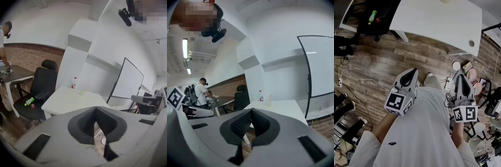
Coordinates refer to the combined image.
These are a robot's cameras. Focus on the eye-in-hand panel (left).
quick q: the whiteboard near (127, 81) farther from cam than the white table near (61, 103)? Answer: yes
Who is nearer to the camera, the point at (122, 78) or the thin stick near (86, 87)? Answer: That's the point at (122, 78).
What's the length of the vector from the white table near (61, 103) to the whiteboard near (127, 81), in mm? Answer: 1232 millimeters or so.
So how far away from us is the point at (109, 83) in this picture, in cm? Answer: It's 110.1 centimeters away.
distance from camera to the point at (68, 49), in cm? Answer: Maybe 75.4 centimeters.
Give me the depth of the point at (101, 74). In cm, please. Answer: Approximately 104.1 centimeters.
